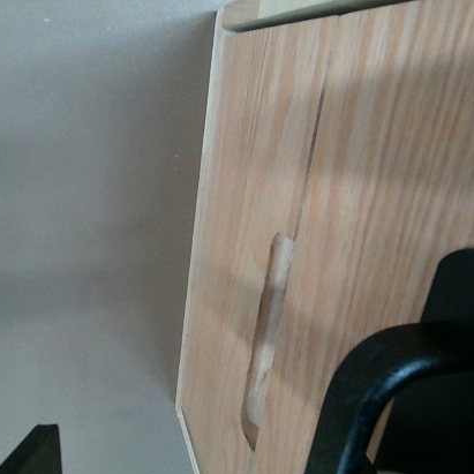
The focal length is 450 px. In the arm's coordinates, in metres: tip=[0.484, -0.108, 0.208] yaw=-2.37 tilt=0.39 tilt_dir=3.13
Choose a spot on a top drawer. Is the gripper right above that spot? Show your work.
Top drawer: at (428, 155)
Going straight down, the gripper lands at: (128, 224)
Offset right in the image ~ 0.067 m
Offset up in the image ~ 0.091 m
Image right, in the arm's axes = (cos(yaw), sin(yaw)) = (cos(-2.37), sin(-2.37)) = (-0.717, -0.697)
Image up, in the arm's axes = (-sin(yaw), cos(yaw)) = (0.697, -0.717)
Move = offset right * image right + offset up * image up = 0.067 * (-0.717, -0.697) + 0.091 * (0.697, -0.717) = (0.015, -0.112) m
Target = tip + move = (0.484, -0.108) + (0.015, -0.112) = (0.499, -0.220) m
Distance to move = sqrt(0.015**2 + (-0.112)**2) = 0.113 m
Lined up (within 0.02 m)? 0.113 >= 0.02, so no
